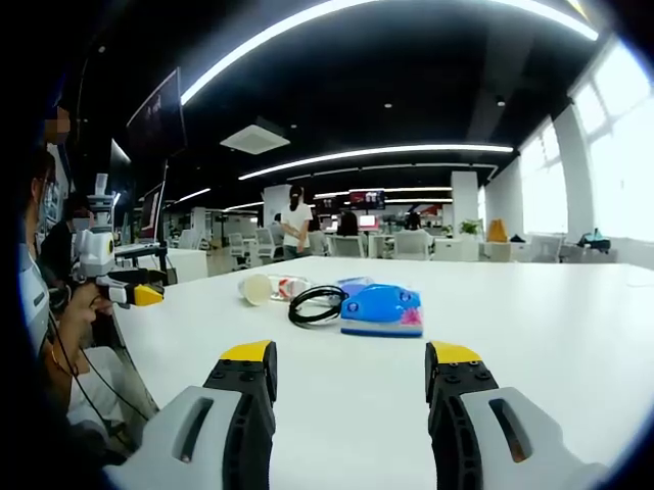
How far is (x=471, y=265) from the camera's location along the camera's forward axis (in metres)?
0.935

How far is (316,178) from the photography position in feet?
17.476

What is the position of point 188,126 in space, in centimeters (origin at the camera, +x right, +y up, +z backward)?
(-277.6, 210.8, -250.2)

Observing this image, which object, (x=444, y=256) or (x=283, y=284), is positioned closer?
(x=283, y=284)

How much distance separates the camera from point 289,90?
93.19 inches

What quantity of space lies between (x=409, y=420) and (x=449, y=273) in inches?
28.82

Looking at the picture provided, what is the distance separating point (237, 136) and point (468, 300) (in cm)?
388.6

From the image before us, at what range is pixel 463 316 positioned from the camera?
0.386m

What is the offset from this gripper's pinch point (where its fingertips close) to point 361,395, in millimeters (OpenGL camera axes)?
(2, -109, -72)

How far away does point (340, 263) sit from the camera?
3.554 ft

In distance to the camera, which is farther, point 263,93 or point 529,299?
point 263,93

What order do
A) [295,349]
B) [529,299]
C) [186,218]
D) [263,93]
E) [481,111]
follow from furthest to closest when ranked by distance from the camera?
[186,218] → [481,111] → [263,93] → [529,299] → [295,349]

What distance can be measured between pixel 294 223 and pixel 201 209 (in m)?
3.043

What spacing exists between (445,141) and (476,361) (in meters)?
4.906

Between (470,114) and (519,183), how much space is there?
1.798 metres

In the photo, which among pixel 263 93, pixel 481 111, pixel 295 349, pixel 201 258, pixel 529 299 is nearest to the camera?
pixel 295 349

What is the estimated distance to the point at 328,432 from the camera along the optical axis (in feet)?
0.474

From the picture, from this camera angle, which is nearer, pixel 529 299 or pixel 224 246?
pixel 529 299

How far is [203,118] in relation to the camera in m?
2.471

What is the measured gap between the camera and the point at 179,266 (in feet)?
5.314

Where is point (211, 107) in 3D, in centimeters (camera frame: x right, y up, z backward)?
(-210.5, 213.7, -226.1)

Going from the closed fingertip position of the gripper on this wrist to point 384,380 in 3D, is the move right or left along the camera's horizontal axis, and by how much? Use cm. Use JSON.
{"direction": "right", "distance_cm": 3.2}

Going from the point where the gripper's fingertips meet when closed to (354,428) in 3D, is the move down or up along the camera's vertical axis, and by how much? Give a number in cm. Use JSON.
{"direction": "down", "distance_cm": 11.3}

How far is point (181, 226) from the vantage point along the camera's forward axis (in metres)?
4.506

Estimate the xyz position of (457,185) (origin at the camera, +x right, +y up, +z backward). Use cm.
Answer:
(276.2, 161.0, -490.4)

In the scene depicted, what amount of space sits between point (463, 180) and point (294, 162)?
165.28 inches

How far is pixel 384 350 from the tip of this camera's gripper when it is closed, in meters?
0.199
